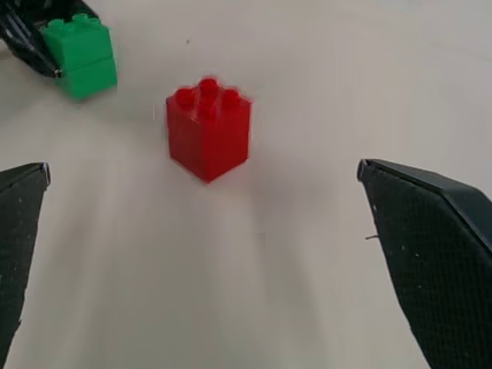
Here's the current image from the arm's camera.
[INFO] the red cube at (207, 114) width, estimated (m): 0.041
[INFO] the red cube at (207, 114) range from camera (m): 0.209
